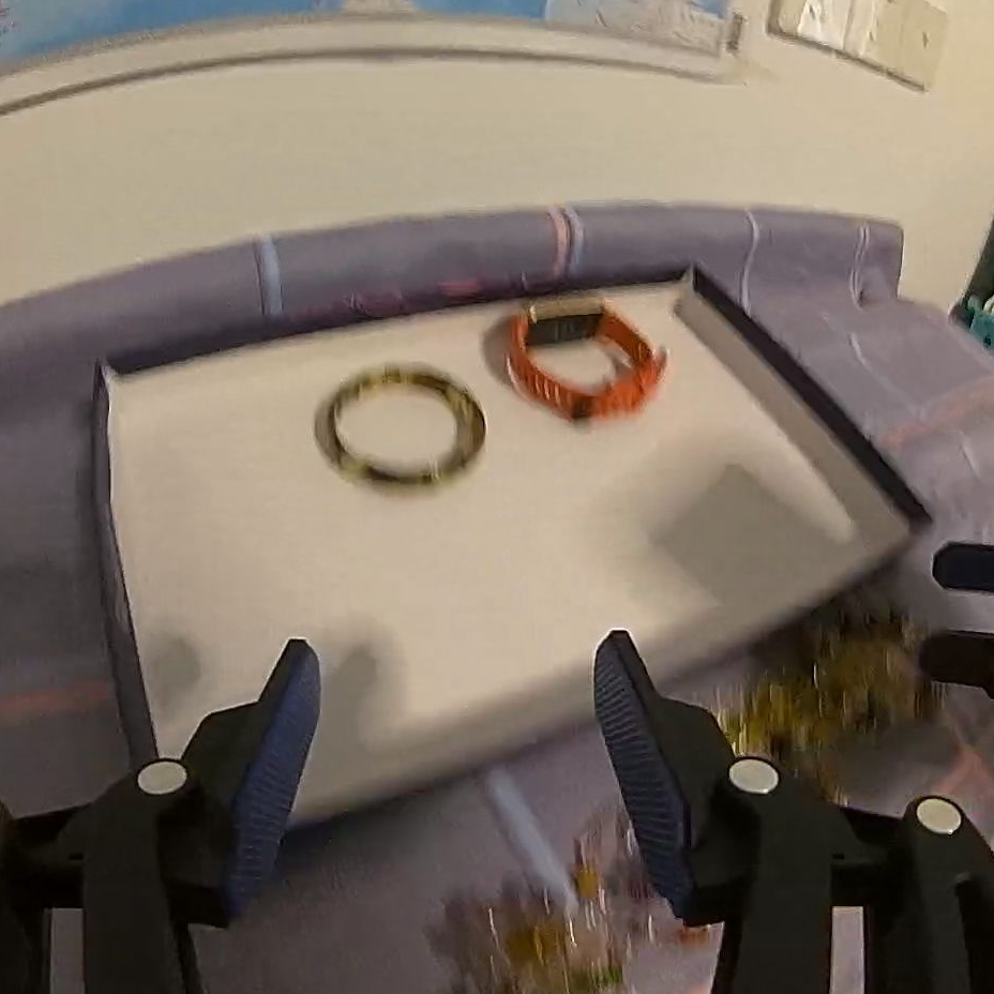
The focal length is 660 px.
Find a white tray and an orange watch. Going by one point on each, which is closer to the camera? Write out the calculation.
White tray: at (453, 612), depth ≈ 21.0 cm
Orange watch: at (560, 321), depth ≈ 29.3 cm
Comparison: 21.0 < 29.3
Closer to the camera: white tray
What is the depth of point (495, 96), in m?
0.300
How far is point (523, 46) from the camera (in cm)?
28.3
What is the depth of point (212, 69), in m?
0.234
